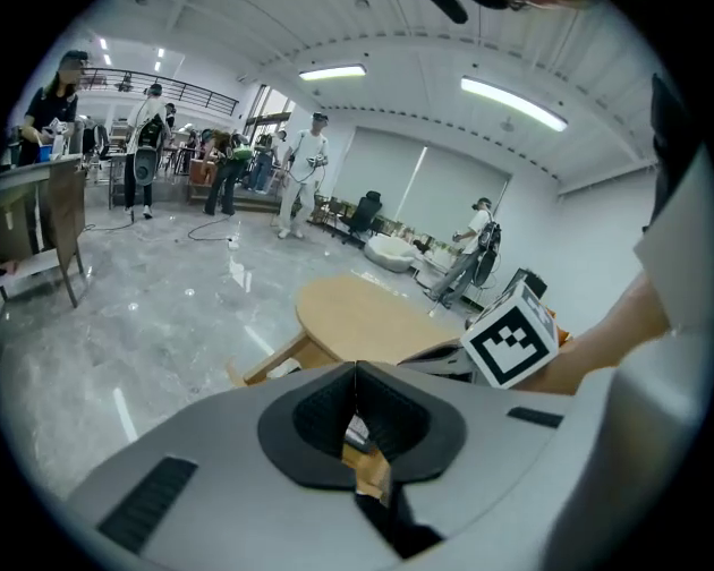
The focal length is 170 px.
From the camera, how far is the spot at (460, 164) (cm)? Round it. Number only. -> 255
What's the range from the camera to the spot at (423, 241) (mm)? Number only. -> 3272
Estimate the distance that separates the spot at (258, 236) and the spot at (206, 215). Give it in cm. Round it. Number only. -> 95
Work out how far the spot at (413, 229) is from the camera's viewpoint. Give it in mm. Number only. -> 3283
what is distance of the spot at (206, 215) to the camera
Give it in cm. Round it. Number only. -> 183
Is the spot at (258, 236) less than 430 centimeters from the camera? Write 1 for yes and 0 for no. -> 1
